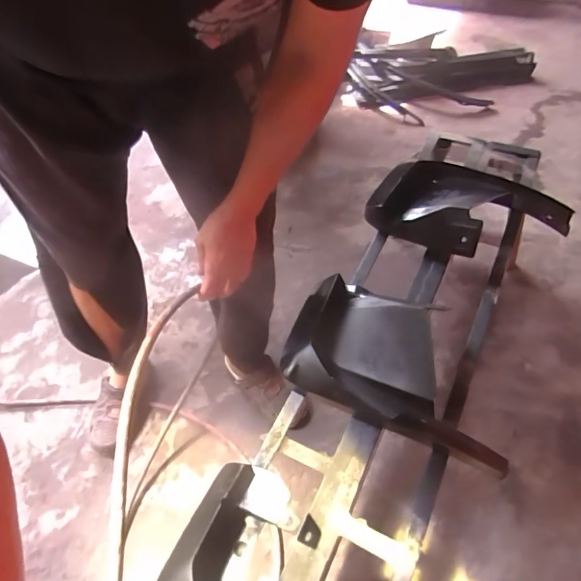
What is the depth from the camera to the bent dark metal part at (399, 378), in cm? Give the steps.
Edge pixels: (281, 370), (505, 459)
Real span across the line of sight ≈ 41.0 cm
Span in pixels = √((505 - 281)² + (459 - 370)²) = 241 px
Focal length ≈ 400 px
Depth = focal length · real span / span in pixels = 400 · 41.0 / 241 = 68.0 cm
